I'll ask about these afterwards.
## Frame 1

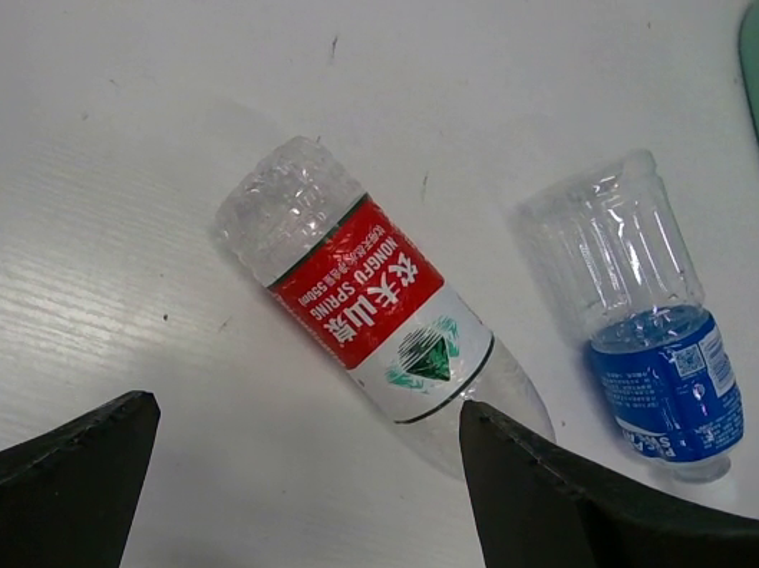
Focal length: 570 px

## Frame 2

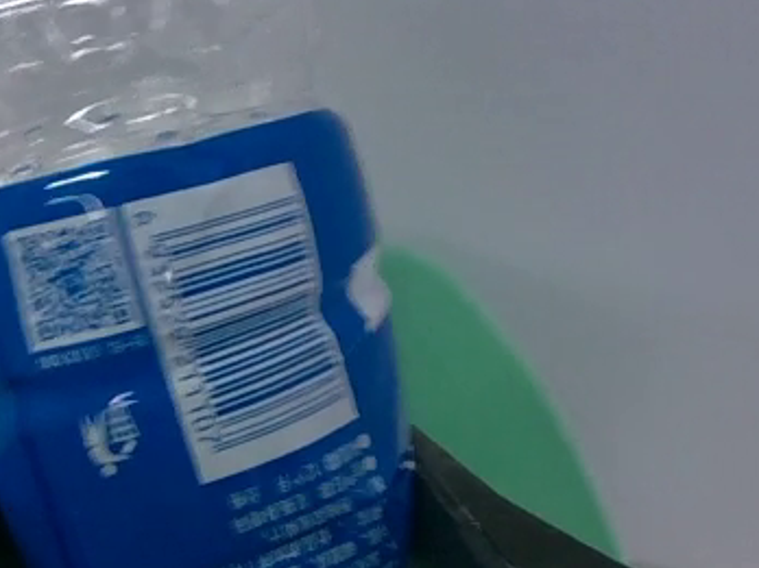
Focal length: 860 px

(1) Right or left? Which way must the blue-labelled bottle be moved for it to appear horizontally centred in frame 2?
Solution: right
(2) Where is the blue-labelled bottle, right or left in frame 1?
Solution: right
